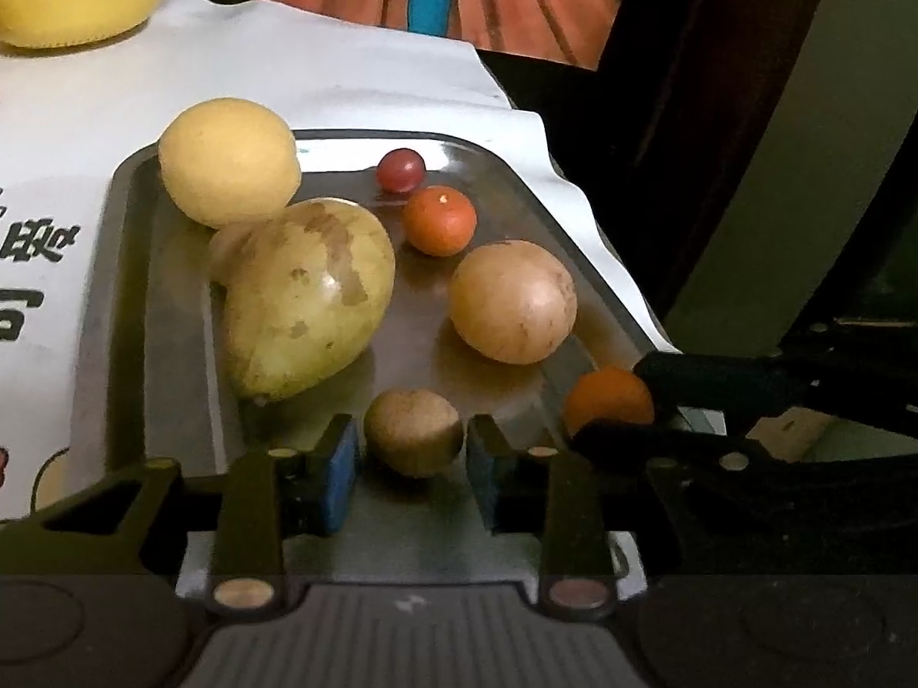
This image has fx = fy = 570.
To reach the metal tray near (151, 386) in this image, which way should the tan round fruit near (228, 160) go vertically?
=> down
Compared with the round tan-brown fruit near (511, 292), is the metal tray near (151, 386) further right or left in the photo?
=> left
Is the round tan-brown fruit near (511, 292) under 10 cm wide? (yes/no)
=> yes
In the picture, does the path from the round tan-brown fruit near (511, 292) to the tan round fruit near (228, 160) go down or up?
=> up
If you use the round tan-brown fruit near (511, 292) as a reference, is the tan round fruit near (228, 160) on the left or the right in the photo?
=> left
